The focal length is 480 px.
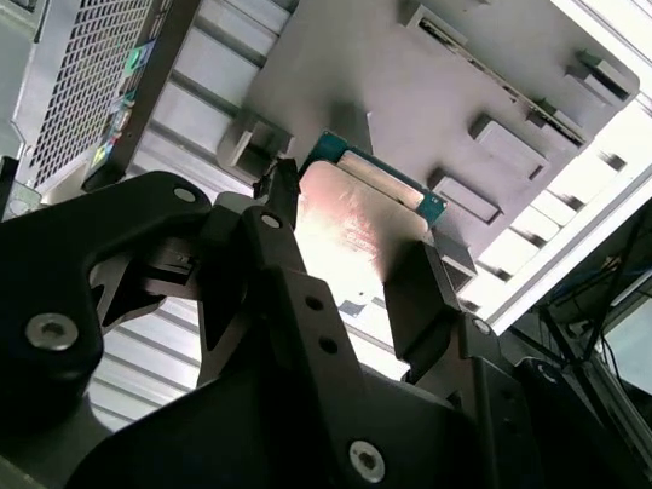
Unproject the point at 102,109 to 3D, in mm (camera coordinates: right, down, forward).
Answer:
(-126, -76, 268)

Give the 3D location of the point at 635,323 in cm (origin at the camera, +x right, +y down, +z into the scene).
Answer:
(84.6, 21.7, 130.8)

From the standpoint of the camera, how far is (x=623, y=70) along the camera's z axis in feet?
0.990

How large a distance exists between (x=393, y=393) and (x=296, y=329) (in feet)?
0.073

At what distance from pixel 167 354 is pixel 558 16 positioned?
41.6 centimetres

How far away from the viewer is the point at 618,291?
1.168m

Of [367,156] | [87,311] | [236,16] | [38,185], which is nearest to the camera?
[87,311]

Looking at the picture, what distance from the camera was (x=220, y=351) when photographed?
0.322 ft

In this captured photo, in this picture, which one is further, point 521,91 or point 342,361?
point 521,91

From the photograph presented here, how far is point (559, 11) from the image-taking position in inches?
11.76

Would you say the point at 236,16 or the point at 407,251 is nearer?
the point at 407,251

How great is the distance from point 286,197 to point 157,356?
38.1 centimetres

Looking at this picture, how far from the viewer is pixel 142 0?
237 millimetres

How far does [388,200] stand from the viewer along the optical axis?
14.5 cm

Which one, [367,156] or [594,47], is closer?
[367,156]

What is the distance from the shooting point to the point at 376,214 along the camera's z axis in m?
0.147

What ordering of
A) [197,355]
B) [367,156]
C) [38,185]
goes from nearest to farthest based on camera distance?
1. [367,156]
2. [38,185]
3. [197,355]

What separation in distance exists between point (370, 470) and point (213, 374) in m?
0.045

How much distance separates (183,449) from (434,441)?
0.042m

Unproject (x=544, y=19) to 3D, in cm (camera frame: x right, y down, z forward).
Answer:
(13.6, -13.9, 30.1)

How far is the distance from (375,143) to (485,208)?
0.095 m

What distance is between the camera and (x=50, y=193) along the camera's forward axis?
26.2cm

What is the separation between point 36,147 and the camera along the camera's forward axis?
0.205 m
